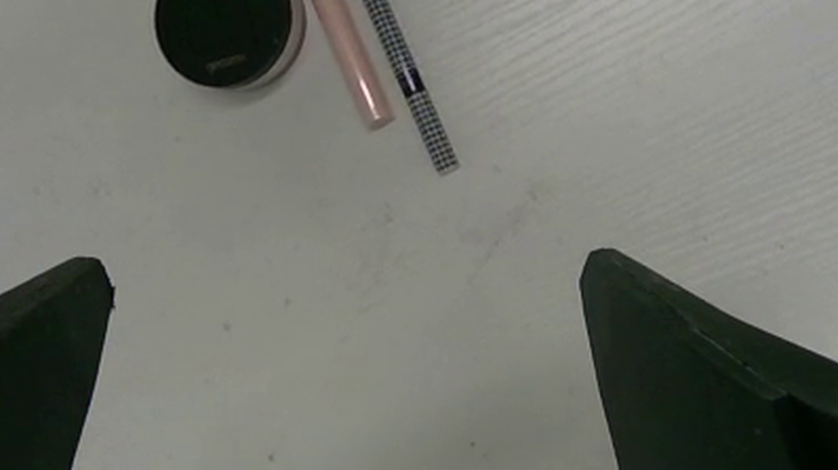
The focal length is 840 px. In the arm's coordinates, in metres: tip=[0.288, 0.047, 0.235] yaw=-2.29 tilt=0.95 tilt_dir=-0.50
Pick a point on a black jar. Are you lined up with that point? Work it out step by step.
Black jar: at (226, 20)
Going straight down, the gripper lands at: (508, 227)
Error right in the picture ≈ -0.113 m
Error up in the picture ≈ 0.090 m
Picture right, in the arm's axes = (cos(yaw), sin(yaw)) = (cos(-2.29), sin(-2.29)) = (-0.659, -0.752)
Picture up, in the arm's axes = (-sin(yaw), cos(yaw)) = (0.752, -0.659)
Move = error right × picture right + error up × picture up = -0.113 × (-0.659, -0.752) + 0.090 × (0.752, -0.659) = (0.142, 0.026) m
New position = tip + move = (0.288, 0.047) + (0.142, 0.026) = (0.430, 0.073) m
Distance to move = √(0.142² + 0.026²) = 0.144 m
Lined up (within 0.02 m)? 0.144 ≥ 0.02, so no
